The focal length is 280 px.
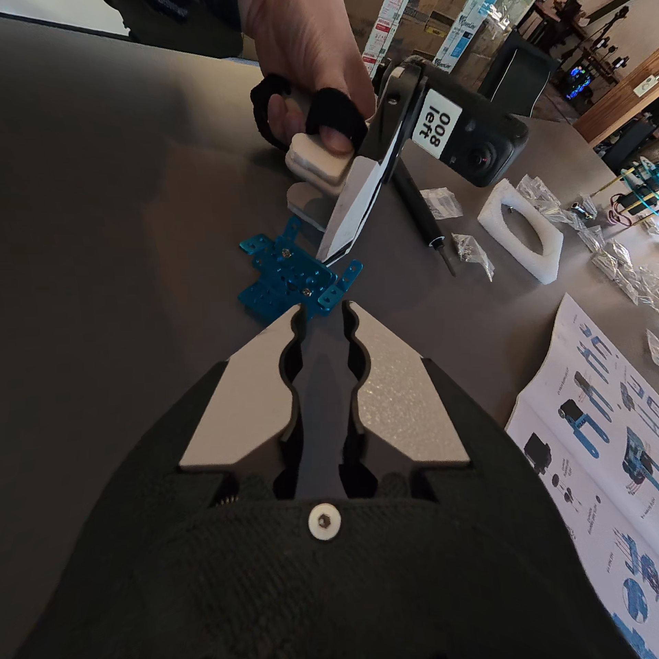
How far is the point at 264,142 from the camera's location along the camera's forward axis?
9.18 inches

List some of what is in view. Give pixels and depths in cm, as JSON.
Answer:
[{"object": "open instruction booklet", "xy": [588, 410], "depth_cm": 24.8}, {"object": "white foam block", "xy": [492, 214], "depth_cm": 31.8}, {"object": "black screwdriver", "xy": [420, 214], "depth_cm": 26.5}, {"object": "dark table", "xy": [107, 250], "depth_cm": 15.0}, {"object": "blue perforated metal bracket assembly", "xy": [285, 274], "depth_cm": 16.1}]

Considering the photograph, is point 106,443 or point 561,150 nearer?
point 106,443

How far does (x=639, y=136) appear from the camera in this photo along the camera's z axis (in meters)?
2.19

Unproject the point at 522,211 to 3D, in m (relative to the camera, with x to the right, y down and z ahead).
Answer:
(0.267, -0.163, 0.382)

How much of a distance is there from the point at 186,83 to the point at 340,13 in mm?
136

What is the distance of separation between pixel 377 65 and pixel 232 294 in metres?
3.53

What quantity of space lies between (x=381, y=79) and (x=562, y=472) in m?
0.34

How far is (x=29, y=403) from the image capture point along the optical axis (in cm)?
11.4

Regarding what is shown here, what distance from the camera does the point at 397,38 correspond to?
2.50m

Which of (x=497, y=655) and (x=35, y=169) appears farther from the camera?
(x=35, y=169)

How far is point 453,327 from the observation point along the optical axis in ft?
0.78

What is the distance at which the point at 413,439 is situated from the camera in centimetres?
6.9

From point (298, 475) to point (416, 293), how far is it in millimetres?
167

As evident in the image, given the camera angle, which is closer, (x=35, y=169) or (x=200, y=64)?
(x=35, y=169)

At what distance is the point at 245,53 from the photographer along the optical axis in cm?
28.6

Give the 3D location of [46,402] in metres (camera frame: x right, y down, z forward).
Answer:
(-0.119, 0.031, 0.116)

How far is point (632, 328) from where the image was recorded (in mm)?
386
